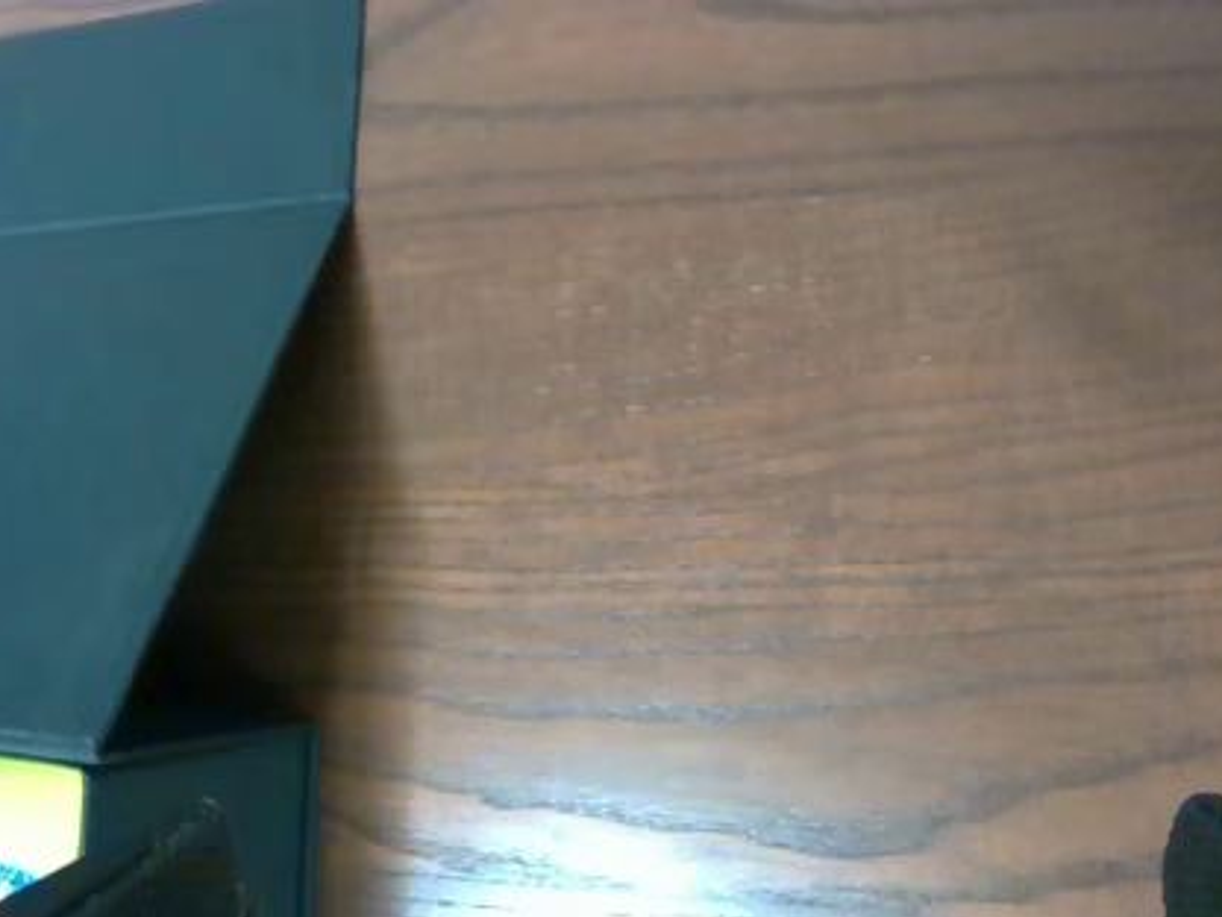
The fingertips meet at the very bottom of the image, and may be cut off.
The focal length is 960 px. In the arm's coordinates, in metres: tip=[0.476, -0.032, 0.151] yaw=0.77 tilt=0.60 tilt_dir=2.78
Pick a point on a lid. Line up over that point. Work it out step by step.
Lid: at (1, 439)
Spot straight below the gripper: (863, 721)
Error right in the picture ≈ -0.252 m
Error up in the picture ≈ 0.080 m
Picture right, in the arm's axes = (cos(yaw), sin(yaw)) = (cos(0.77), sin(0.77)) = (0.718, 0.696)
Picture up, in the arm's axes = (-sin(yaw), cos(yaw)) = (-0.696, 0.718)
Move = error right × picture right + error up × picture up = -0.252 × (0.718, 0.696) + 0.080 × (-0.696, 0.718) = (-0.237, -0.118) m
New position = tip + move = (0.476, -0.032) + (-0.237, -0.118) = (0.239, -0.150) m
Distance to move = √((-0.237)² + (-0.118)²) = 0.265 m
Lined up before moving (within 0.02 m)? 0.265 ≥ 0.02, so no
